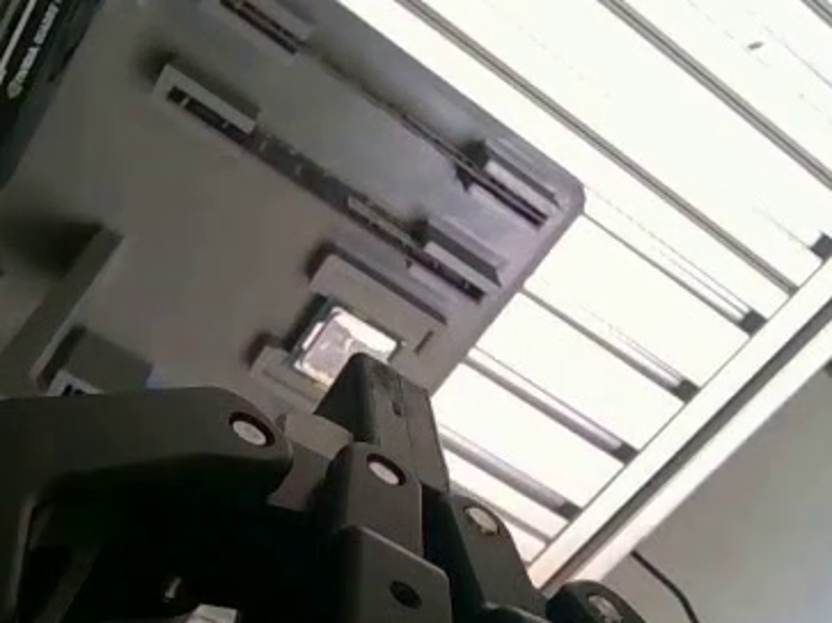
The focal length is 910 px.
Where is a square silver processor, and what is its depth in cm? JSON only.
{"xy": [335, 335], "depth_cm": 36.3}
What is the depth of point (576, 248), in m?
0.363
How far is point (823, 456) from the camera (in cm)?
80.8
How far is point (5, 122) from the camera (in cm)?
26.3
